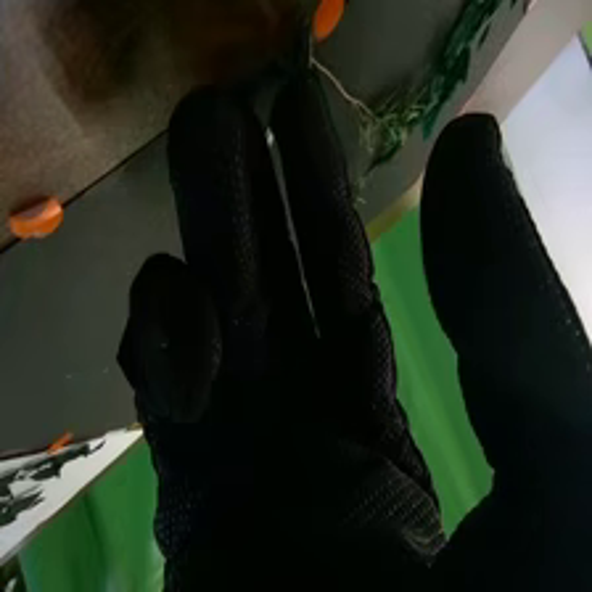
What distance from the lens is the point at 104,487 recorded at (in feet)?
4.194

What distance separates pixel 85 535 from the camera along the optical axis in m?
1.255

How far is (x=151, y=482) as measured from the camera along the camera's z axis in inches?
50.72

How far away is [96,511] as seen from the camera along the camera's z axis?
126.8 cm

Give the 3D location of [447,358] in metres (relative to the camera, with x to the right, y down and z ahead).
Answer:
(0.698, 0.169, 1.390)

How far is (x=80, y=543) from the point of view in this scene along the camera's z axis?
1250 mm

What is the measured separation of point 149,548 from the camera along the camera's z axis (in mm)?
1262

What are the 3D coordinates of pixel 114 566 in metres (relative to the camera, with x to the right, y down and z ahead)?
(-0.777, 0.650, 1.251)

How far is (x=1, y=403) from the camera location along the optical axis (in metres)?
0.162

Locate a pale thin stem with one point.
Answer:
(342, 93)

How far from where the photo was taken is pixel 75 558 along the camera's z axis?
4.077ft
